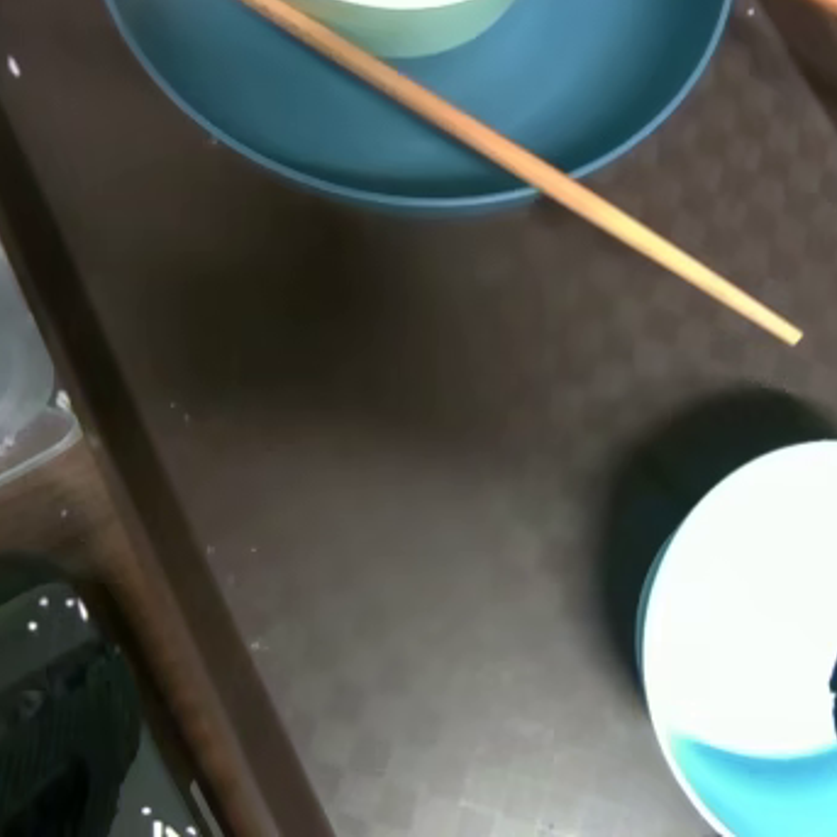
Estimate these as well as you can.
The pale blue-white bowl at pixel (835, 547): left or right of the hand?
=> right
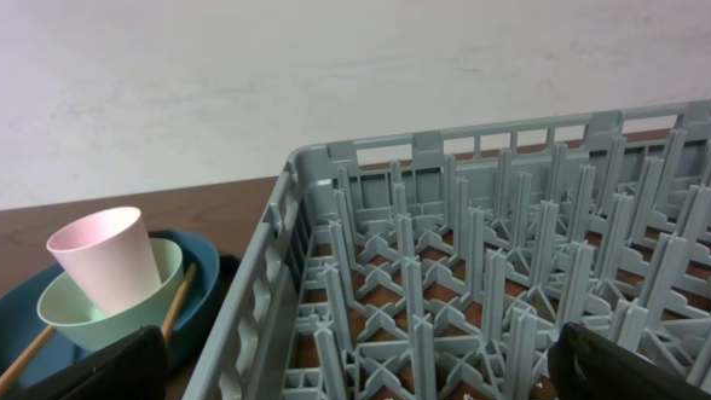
The wooden chopstick at pixel (35, 346): left or right of the hand?
=> left
